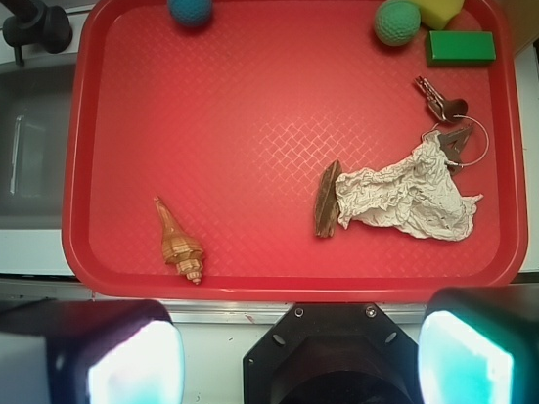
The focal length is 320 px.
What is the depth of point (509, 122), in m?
0.283
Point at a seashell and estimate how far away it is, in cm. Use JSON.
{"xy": [180, 242], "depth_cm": 27.7}
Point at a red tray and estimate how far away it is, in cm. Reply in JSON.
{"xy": [90, 158], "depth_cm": 30.5}
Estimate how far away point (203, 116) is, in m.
0.307
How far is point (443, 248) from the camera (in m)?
0.287
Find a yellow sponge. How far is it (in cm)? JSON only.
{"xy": [434, 2], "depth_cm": 29.3}
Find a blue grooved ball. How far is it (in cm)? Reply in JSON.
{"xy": [190, 2], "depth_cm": 29.3}
